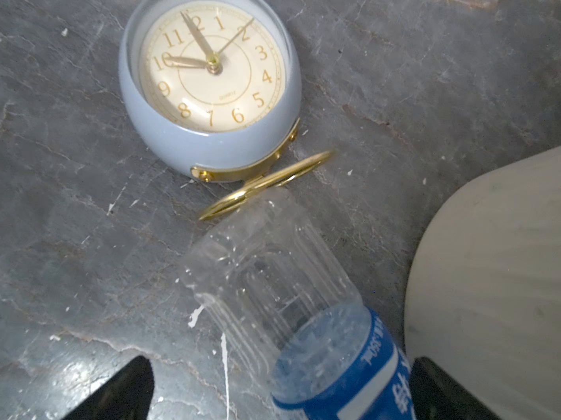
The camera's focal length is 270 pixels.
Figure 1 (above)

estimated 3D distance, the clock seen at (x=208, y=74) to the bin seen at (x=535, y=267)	6.2 inches
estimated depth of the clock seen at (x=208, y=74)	4.9 inches
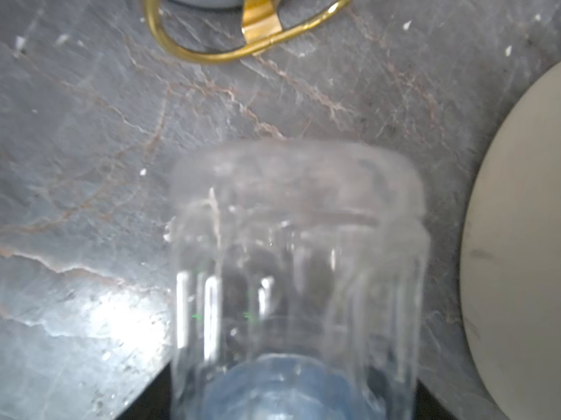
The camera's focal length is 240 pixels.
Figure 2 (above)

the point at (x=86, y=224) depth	3.5 inches
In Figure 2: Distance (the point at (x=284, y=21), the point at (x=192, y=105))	1.9 inches
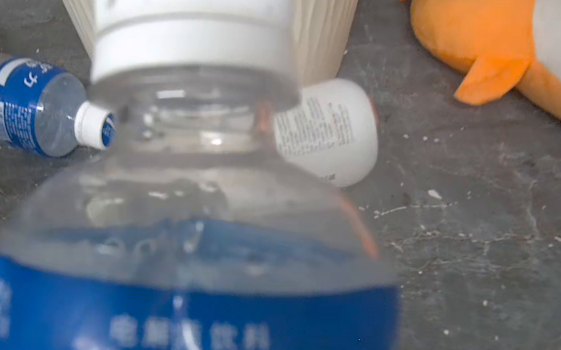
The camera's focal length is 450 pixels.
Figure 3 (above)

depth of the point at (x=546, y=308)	11.3 inches
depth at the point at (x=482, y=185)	13.2 inches
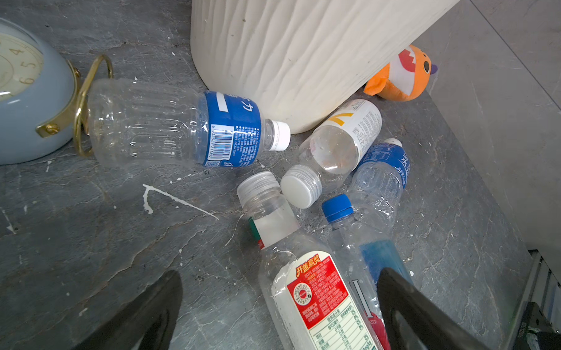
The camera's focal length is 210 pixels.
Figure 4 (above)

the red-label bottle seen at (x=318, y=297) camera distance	5.9 inches
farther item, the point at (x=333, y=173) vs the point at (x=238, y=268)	the point at (x=333, y=173)
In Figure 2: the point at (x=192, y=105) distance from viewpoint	3.6 inches
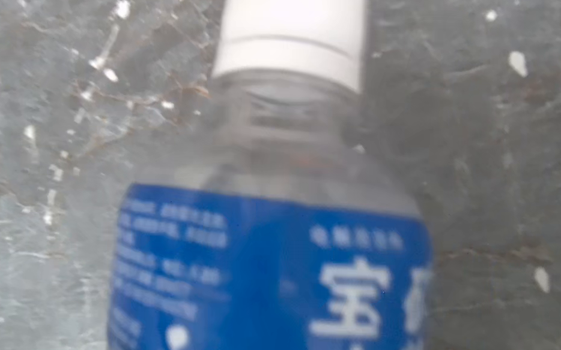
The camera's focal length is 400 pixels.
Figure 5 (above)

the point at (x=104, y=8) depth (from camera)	5.0 inches
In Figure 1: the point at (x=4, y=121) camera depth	5.8 inches
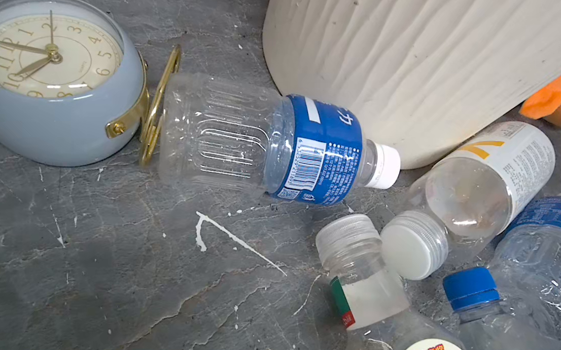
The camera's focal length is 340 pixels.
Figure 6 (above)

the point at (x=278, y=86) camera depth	11.8 inches
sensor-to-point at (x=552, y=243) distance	9.4 inches
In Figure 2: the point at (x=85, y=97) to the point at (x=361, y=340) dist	5.6 inches
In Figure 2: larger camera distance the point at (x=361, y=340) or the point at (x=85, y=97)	the point at (x=361, y=340)
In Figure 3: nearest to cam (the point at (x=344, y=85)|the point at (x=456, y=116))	the point at (x=344, y=85)
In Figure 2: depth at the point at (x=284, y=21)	3.7 inches
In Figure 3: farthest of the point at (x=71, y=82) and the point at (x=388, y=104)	the point at (x=388, y=104)
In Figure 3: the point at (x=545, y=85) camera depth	13.0 inches
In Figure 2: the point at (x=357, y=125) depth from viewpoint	4.1 inches
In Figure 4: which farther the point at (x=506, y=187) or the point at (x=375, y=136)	the point at (x=506, y=187)
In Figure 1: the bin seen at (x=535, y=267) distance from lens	4.1 inches
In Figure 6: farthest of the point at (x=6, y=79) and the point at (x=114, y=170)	the point at (x=114, y=170)
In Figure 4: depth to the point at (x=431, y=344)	2.6 inches
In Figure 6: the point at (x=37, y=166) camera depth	7.9 inches
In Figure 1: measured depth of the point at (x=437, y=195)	7.6 inches
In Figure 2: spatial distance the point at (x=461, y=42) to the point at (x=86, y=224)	7.0 inches
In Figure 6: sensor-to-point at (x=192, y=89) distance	7.3 inches
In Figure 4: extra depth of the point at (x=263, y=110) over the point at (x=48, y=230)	3.5 inches
